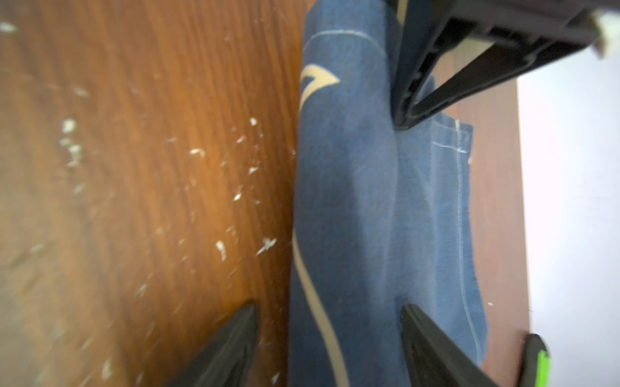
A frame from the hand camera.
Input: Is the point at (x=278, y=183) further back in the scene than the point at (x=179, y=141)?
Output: yes
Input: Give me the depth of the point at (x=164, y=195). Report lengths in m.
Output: 0.085m
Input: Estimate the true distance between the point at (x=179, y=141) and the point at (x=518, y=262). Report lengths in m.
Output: 0.532m
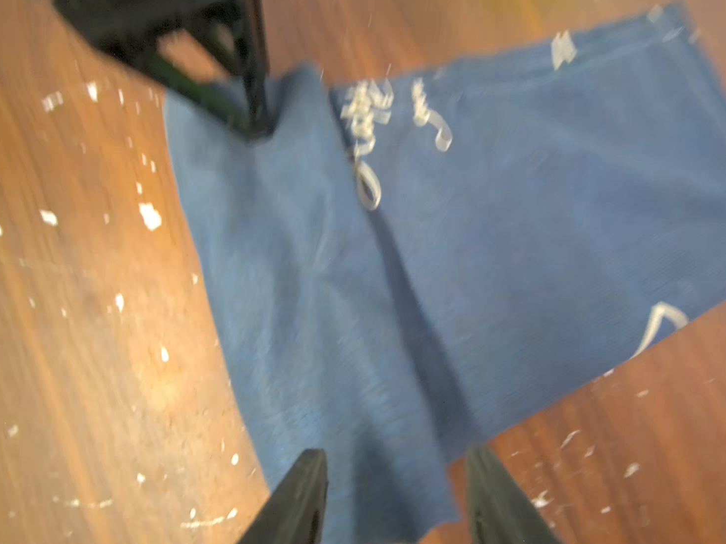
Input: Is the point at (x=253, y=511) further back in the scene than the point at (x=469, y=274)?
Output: no
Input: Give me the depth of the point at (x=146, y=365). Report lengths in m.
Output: 0.185m
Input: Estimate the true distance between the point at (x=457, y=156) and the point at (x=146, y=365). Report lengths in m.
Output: 0.236m
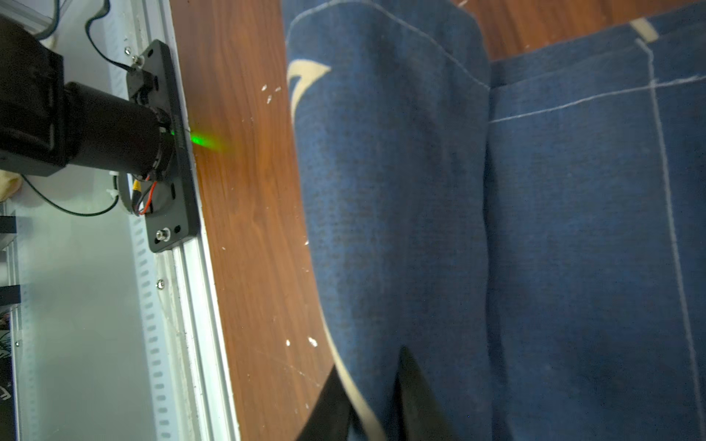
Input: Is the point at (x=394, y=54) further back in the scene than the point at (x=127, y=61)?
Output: no
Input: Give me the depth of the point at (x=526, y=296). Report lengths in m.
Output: 0.116m
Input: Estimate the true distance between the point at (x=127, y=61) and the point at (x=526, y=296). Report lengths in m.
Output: 0.451m
